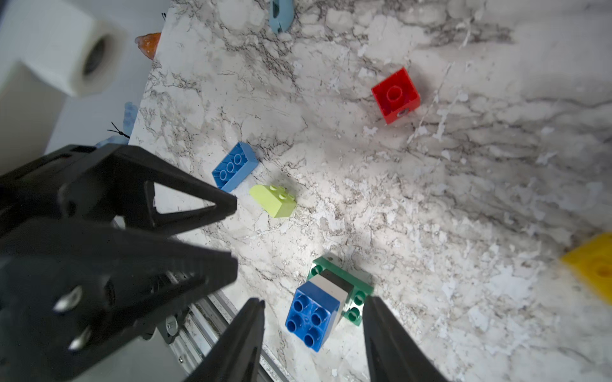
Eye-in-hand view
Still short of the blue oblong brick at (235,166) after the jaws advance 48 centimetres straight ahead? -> No
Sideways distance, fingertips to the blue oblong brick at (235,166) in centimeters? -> Left: 9.8 centimetres
